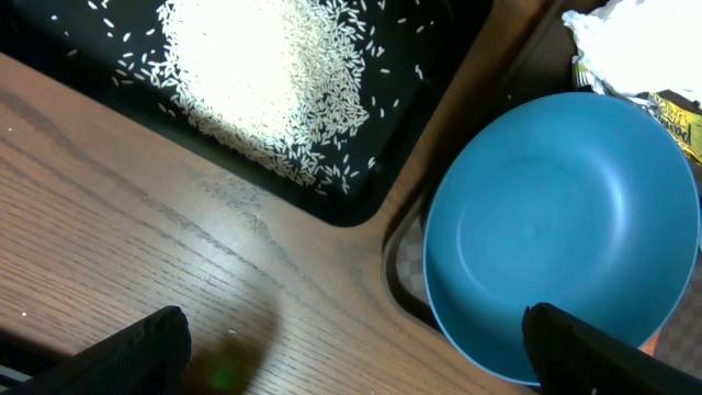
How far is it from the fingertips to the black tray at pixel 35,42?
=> 0.270 m.
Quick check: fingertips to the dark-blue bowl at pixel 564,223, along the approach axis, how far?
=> 0.177 m.
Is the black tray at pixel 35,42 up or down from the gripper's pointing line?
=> Up.
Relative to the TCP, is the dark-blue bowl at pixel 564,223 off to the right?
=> Yep.
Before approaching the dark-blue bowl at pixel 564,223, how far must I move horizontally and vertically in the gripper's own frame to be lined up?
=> 0.170 m to the right, 0.071 m down.
